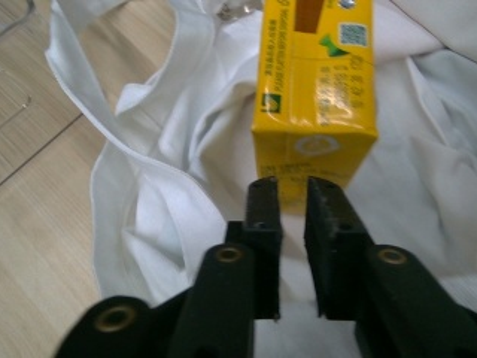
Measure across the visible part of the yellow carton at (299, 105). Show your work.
Actual span ≈ 3.7 cm
Endpoints: (258, 105), (374, 105)
Span in pixels = 374 - 258 = 116 px
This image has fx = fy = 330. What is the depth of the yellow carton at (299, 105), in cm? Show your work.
Distance from the camera = focal length · actual span / span in pixels = 330 · 3.7 / 116 = 10.5 cm
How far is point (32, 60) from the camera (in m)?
0.249
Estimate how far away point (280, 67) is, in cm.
10.7
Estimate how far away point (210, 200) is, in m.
0.151
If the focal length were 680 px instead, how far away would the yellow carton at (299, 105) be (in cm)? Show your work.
Distance from the camera = focal length · actual span / span in pixels = 680 · 3.7 / 116 = 21.7 cm
